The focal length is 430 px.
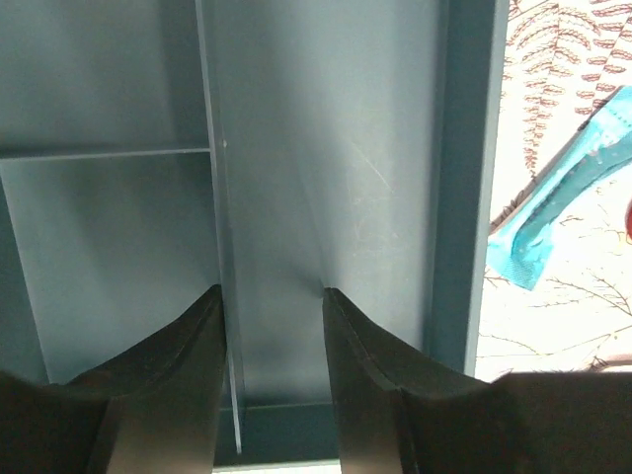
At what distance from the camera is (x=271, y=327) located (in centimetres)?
15.8

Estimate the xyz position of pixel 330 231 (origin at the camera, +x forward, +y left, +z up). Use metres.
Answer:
(0.150, -0.005, 0.002)

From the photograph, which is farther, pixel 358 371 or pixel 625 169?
pixel 625 169

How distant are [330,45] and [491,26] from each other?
0.150 feet

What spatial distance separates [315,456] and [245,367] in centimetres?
4.0

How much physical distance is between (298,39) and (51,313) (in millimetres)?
129

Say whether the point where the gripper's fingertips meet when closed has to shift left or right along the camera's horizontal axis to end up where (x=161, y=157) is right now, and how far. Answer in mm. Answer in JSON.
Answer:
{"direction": "left", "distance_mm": 37}

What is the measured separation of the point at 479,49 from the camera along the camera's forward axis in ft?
0.397

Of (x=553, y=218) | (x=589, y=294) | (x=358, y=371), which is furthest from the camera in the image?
(x=589, y=294)

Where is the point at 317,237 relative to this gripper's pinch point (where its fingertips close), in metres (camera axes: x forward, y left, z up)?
(0.002, -0.014, 0.020)

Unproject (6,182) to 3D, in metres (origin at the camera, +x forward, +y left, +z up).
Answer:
(0.133, 0.103, 0.018)

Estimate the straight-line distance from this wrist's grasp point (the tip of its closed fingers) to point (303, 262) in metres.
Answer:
0.015

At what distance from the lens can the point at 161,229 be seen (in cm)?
14.3

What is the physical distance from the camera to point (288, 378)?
0.540 ft

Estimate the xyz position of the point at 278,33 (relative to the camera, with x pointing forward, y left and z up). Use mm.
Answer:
(131, 12, 63)

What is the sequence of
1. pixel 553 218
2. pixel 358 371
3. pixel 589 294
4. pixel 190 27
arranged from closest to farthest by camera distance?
1. pixel 358 371
2. pixel 190 27
3. pixel 553 218
4. pixel 589 294

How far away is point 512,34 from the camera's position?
0.139 m

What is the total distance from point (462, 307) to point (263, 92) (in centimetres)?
9.4

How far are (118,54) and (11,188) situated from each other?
58 mm

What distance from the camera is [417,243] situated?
0.510 ft

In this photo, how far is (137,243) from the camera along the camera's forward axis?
5.65 inches

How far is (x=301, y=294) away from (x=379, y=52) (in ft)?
0.280

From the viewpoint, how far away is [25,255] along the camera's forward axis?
0.459ft

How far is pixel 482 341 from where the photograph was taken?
0.170 m

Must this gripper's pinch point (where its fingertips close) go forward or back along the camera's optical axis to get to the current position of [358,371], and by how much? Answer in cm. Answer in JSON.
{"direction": "back", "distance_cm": 6.9}

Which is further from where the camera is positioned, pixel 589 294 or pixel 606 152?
pixel 589 294

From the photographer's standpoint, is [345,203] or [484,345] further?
[484,345]
